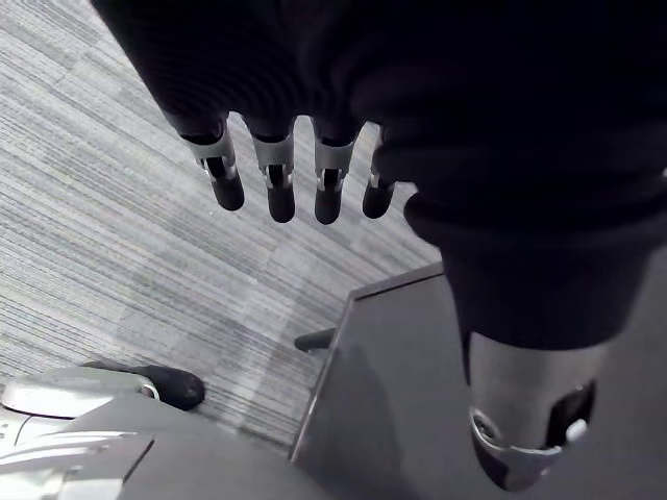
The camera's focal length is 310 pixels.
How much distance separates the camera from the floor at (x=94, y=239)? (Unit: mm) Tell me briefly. Maybe 525 mm.
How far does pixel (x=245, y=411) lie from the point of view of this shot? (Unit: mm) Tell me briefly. Roughly 584 mm.
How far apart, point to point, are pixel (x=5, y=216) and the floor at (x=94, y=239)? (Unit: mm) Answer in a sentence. I'd say 120 mm.
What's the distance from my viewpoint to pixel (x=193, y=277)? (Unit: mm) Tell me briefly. Looks like 583 mm.
